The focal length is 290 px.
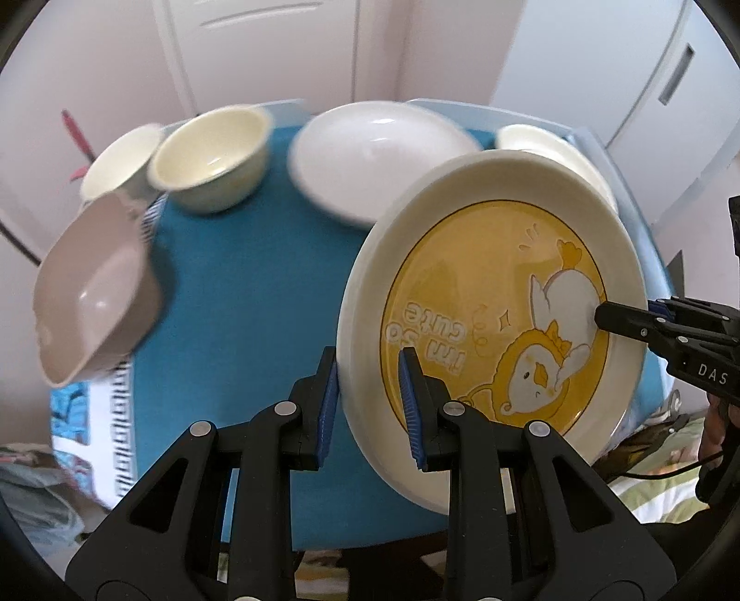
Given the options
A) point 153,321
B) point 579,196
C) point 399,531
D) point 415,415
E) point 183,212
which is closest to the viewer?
point 415,415

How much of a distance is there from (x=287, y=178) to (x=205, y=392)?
0.218 m

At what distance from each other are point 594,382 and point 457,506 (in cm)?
15.1

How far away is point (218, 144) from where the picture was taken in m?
0.249

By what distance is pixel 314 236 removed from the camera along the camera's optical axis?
0.794 ft

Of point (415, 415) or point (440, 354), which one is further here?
point (440, 354)

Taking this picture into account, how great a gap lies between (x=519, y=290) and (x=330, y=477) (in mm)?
172

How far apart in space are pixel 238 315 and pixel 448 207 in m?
0.171

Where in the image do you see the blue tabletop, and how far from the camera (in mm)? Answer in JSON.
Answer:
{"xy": [241, 287], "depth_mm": 216}

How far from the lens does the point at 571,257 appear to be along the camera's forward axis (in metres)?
0.133

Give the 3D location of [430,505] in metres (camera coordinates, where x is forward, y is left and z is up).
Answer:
(0.099, -0.028, -0.095)

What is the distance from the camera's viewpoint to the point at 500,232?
133 millimetres

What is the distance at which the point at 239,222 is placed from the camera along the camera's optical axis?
243 mm

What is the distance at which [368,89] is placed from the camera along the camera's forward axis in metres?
0.987

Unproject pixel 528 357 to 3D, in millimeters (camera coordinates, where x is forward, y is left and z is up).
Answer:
(136, -88, -35)

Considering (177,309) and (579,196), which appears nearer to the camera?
(579,196)

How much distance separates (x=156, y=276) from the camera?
213 mm

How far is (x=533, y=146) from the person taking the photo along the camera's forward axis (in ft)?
0.938
